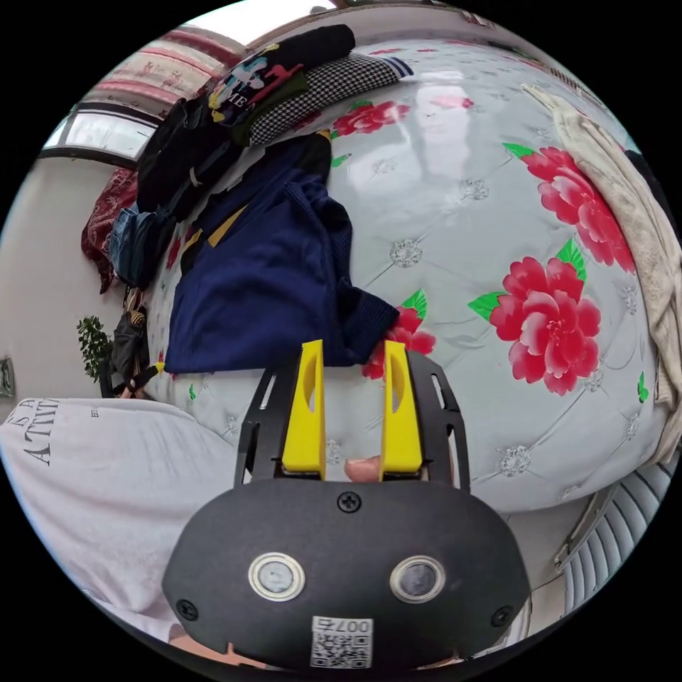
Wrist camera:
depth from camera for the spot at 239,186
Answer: 31.2 cm
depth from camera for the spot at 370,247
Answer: 18.4 cm
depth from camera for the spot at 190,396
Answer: 34.5 cm
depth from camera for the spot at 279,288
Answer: 21.8 cm
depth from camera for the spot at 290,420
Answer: 7.3 cm
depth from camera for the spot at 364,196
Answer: 18.8 cm
